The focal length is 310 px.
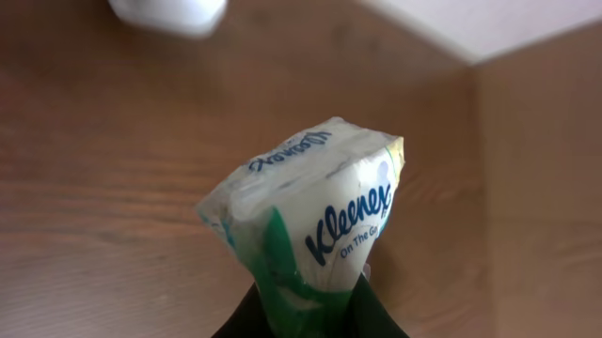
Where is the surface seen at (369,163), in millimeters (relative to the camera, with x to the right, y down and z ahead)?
(16, -1, 73)

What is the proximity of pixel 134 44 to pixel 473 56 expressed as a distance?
0.75 m

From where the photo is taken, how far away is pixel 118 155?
0.888ft

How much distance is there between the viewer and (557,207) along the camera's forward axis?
0.68 metres

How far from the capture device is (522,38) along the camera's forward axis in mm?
663

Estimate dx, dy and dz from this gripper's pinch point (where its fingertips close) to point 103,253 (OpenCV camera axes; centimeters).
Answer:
(-16.9, 3.8, 16.2)

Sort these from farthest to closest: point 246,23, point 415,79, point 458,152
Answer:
point 458,152 → point 415,79 → point 246,23

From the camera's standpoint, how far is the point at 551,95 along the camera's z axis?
677mm

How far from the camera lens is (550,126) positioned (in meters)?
0.68

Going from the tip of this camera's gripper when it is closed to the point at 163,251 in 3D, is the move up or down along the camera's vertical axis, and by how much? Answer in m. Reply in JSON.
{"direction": "down", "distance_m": 0.043}

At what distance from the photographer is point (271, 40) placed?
0.40 metres

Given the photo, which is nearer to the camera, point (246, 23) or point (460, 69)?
point (246, 23)

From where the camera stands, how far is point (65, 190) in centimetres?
24.4

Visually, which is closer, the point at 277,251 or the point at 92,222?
the point at 277,251

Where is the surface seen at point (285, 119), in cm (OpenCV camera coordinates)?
(-2.4, -6.6, 40.2)

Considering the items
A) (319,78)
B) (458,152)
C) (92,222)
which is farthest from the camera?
(458,152)

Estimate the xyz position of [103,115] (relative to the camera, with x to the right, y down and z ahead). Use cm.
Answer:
(-17.5, -4.8, 26.6)

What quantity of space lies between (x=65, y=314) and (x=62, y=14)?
245 millimetres

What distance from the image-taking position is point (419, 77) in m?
0.66

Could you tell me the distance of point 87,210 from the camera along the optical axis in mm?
252

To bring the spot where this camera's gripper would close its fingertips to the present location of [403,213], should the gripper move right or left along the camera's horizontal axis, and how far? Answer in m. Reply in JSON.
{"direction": "right", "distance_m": 0.186}

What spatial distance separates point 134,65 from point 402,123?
0.47 metres

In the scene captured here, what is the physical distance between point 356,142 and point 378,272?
0.47m

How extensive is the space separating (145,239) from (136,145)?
87 mm

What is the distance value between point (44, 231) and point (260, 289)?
0.841 feet

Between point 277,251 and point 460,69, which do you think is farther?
point 460,69

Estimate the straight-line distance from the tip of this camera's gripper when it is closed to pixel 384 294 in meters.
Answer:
0.47
